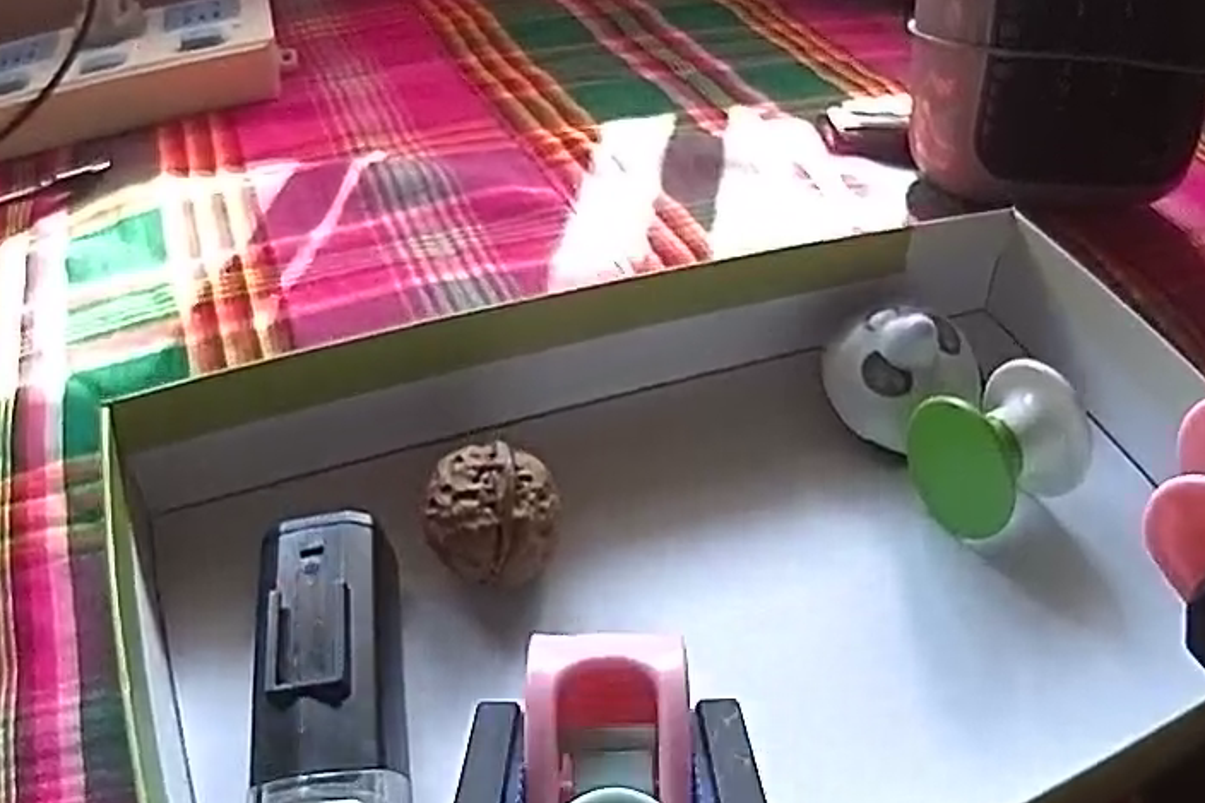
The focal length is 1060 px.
1. Between the black flashlight and the power strip, which would max() with key set to pixel x return, the black flashlight or the power strip?
the black flashlight
2. Would shoving the power strip leftward bring it closer to the middle of the picture?
no
3. If the camera faces along -z, as in OpenGL, which would have the smaller z coordinate, the power strip or the walnut?
the power strip
4. For a time-of-flight sensor at the lens, would the walnut or the power strip return its echo later? Answer the power strip or the walnut.
the power strip
